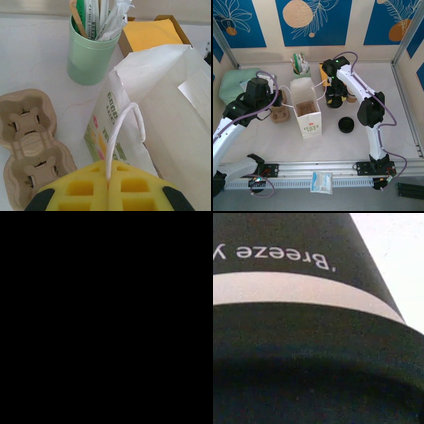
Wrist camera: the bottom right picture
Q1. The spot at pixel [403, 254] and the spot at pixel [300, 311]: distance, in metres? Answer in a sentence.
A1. The spot at pixel [403, 254] and the spot at pixel [300, 311] are 0.158 metres apart.

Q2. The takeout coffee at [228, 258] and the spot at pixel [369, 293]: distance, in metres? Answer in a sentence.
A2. The takeout coffee at [228, 258] and the spot at pixel [369, 293] are 0.028 metres apart.

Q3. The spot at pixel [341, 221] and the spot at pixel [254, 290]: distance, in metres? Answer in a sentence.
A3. The spot at pixel [341, 221] and the spot at pixel [254, 290] are 0.039 metres apart.

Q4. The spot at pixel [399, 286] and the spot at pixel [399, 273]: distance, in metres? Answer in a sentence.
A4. The spot at pixel [399, 286] and the spot at pixel [399, 273] are 0.007 metres apart.

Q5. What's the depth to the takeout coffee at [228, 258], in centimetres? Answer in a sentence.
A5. In this image, the depth of the takeout coffee at [228, 258] is roughly 7.5 centimetres.

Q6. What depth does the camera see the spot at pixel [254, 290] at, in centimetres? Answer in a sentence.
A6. Looking through the camera, the spot at pixel [254, 290] is about 6.9 centimetres away.

